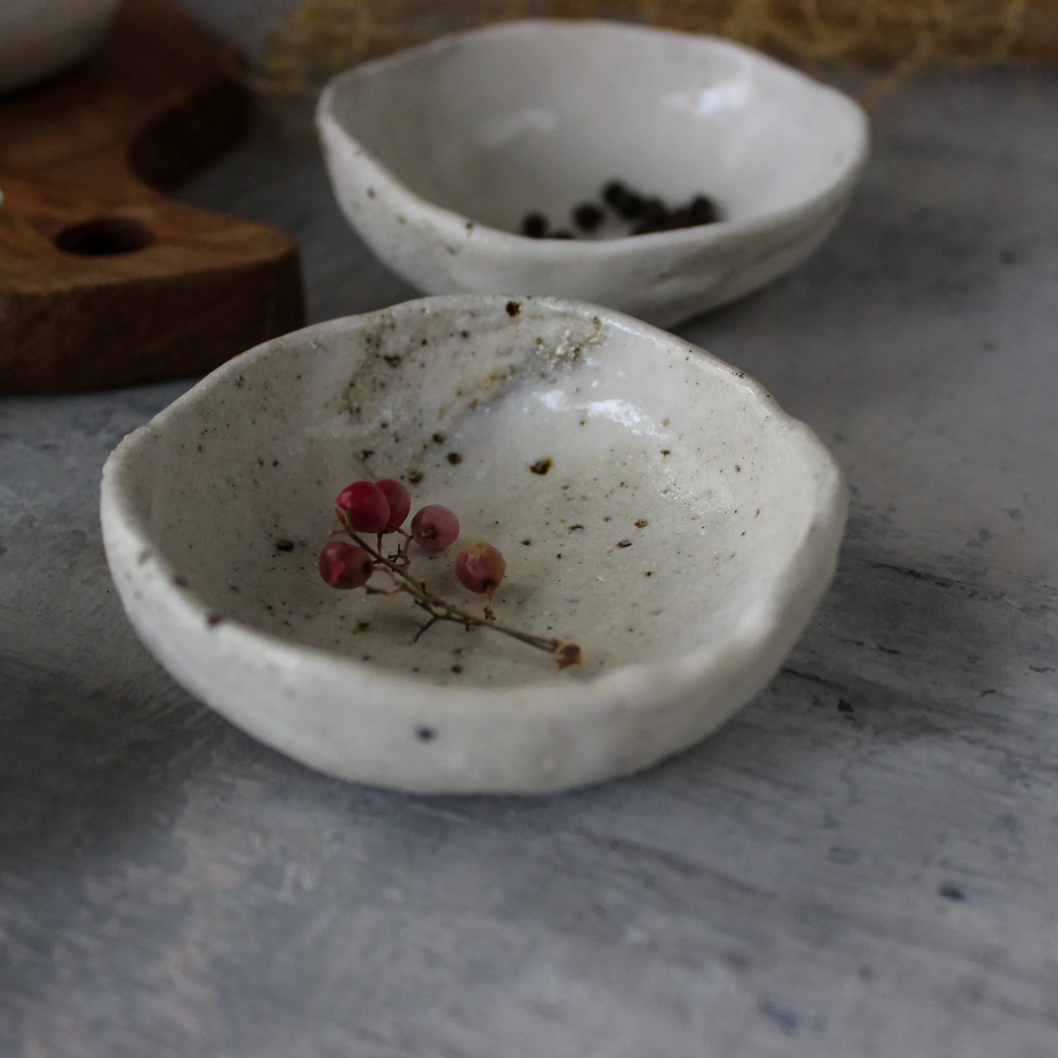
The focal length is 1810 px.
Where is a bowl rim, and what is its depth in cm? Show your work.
Pixel: (507, 696)
Edge pixels: (105, 527), (829, 569)
Apparent span = √((829 − 105)² + (569 − 527)²) = 725 px
True span ≈ 7.0 cm
Depth = focal length × true span / apparent span = 1810 × 7.0 / 725 = 17.5 cm
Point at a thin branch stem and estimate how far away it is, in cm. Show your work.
Pixel: (457, 611)
Edge pixels: (345, 531), (580, 663)
Apparent span = √((580 − 345)² + (663 − 531)²) = 270 px
True span ≈ 2.9 cm
Depth = focal length × true span / apparent span = 1810 × 2.9 / 270 = 19.4 cm
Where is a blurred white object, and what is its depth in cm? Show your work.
Pixel: (576, 139)
Edge pixels: (326, 151), (859, 172)
Apparent span = √((859 − 326)² + (172 − 151)²) = 533 px
True span ≈ 8.2 cm
Depth = focal length × true span / apparent span = 1810 × 8.2 / 533 = 27.8 cm
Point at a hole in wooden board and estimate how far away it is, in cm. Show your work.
Pixel: (104, 237)
Edge pixels: (55, 240), (149, 234)
Apparent span = √((149 − 55)² + (240 − 234)²) = 94 px
True span ≈ 1.3 cm
Depth = focal length × true span / apparent span = 1810 × 1.3 / 94 = 25.0 cm
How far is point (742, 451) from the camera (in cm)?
20.4
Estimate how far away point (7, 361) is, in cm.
23.8
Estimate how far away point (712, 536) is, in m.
0.202
